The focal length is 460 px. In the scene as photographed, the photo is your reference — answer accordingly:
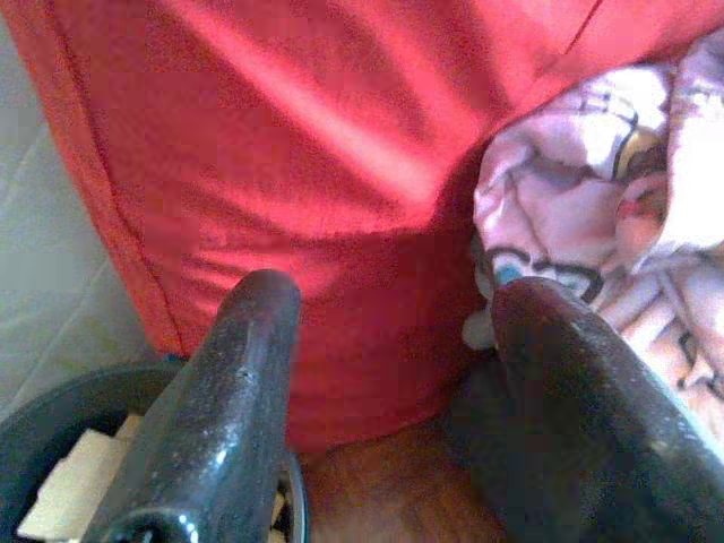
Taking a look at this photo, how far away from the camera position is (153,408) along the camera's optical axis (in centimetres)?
6.2

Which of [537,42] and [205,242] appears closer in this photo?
[537,42]

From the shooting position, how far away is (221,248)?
0.314 meters

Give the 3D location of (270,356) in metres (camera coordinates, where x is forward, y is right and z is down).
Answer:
(0.071, -0.014, 0.013)

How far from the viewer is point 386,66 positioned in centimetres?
22.6

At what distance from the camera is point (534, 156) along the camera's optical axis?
36.5 cm

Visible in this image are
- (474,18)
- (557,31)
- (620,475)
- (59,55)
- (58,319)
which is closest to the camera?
(620,475)

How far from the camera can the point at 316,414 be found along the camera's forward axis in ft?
1.946

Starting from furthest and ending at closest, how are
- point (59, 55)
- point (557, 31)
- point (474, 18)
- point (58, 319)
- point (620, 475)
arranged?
point (58, 319), point (557, 31), point (474, 18), point (59, 55), point (620, 475)

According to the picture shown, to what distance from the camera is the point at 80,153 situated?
0.806ft

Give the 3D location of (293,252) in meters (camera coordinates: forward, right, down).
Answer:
(0.347, -0.052, -0.013)

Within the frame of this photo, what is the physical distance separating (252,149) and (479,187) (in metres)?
0.205

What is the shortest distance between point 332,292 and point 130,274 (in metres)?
0.165

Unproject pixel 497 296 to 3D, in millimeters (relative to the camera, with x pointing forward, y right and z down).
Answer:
(105, 31, 6)

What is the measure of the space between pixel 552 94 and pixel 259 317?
0.348 meters

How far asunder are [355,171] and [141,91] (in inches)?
5.01

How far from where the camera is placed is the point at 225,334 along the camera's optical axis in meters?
0.071

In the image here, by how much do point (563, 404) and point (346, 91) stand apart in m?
0.197

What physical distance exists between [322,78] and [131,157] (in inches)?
4.26

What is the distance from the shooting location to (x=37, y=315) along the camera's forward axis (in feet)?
1.590

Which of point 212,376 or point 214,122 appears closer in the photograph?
point 212,376

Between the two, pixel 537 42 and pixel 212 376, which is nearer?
pixel 212 376

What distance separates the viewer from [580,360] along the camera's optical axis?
0.069 meters
